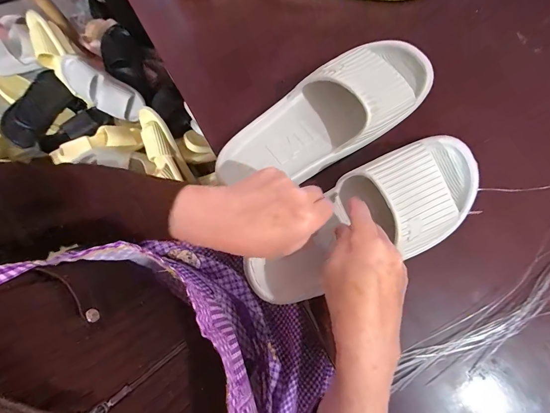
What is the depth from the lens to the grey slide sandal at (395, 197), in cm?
34.8
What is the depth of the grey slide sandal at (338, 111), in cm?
37.4
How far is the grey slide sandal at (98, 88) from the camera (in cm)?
98.7
